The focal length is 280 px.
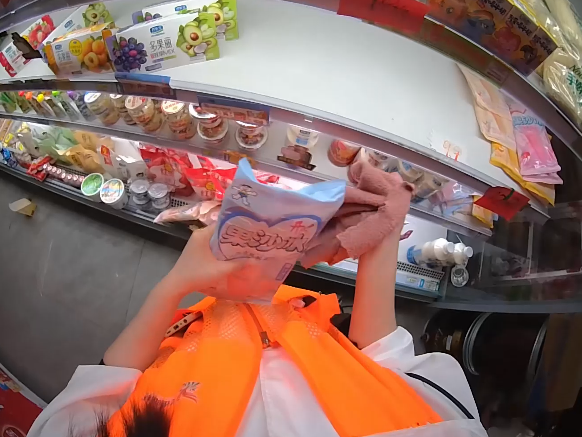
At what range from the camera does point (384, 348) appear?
32.7cm

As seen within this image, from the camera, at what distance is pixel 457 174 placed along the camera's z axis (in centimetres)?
55.2

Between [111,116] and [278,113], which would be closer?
[278,113]

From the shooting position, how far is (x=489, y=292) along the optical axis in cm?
96.2

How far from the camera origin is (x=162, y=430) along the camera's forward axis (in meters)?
0.142

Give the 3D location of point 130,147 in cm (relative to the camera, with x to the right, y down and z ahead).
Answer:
(-69.8, -31.0, 102.1)

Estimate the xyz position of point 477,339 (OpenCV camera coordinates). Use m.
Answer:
(0.872, 0.547, 0.950)

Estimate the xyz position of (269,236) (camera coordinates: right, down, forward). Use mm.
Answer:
(-25, 21, 326)

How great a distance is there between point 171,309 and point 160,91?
0.457m

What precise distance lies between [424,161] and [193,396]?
23.37 inches

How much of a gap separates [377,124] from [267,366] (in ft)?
1.590

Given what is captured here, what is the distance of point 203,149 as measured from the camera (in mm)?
781

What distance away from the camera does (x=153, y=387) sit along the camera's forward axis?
0.698 ft

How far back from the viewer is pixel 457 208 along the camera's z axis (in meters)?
0.829

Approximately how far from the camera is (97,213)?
1185 mm

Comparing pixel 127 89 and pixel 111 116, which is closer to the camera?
pixel 127 89

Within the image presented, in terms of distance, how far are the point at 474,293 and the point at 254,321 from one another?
1.116 meters

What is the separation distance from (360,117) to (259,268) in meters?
0.362

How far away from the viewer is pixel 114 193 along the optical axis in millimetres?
896

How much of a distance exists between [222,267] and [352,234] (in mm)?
165
